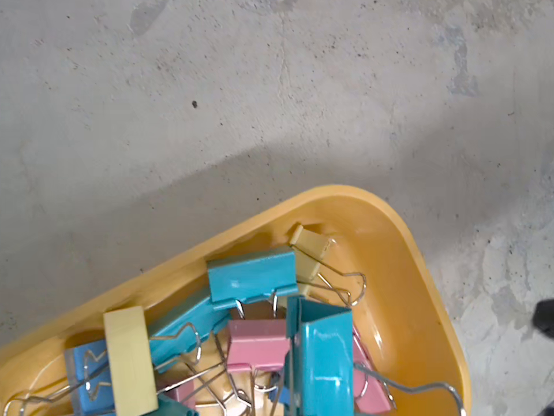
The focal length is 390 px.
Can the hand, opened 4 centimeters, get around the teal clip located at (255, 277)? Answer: yes
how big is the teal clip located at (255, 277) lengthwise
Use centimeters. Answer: approx. 4.9 centimeters
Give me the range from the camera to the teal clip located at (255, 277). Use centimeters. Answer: approx. 22.2 centimeters
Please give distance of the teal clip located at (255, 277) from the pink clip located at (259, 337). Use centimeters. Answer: approx. 3.1 centimeters
